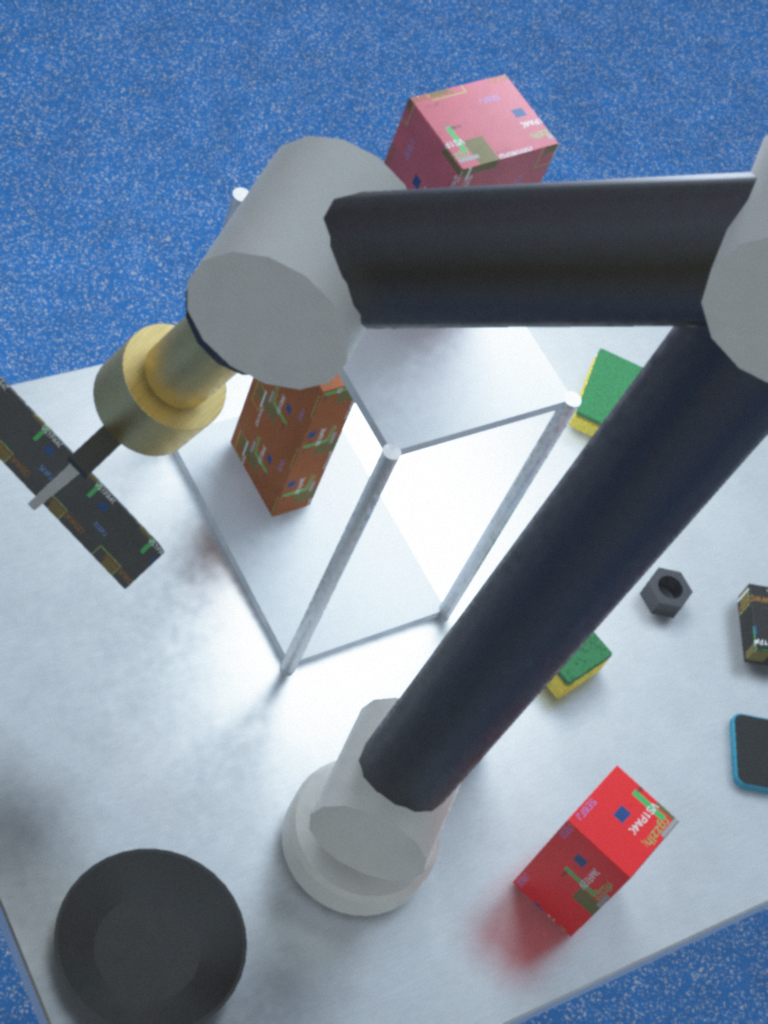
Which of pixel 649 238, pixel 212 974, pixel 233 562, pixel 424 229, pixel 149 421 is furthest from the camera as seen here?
pixel 233 562

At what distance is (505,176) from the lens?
1.191 meters

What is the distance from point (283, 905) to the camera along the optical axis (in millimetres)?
1369

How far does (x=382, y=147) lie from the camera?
9.417 feet

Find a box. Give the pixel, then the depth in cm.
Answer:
[595, 851], 133.0 cm

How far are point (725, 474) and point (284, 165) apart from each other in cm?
28.5

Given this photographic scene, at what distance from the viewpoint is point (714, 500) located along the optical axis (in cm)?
171.6

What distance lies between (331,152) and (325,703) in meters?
0.639

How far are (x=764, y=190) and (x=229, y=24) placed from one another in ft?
7.475

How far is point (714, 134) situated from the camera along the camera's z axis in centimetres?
311.7

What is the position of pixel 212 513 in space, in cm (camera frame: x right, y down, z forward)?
(-14.9, 0.1, 153.7)

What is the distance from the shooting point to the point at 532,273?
854 mm

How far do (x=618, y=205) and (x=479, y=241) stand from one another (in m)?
0.072

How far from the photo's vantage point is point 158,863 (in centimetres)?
134.0

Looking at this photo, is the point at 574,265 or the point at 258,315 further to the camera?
the point at 258,315

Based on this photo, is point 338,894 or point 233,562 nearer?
point 338,894

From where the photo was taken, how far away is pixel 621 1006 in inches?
85.12

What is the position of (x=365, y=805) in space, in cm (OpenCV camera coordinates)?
(-1.3, 21.0, 126.6)
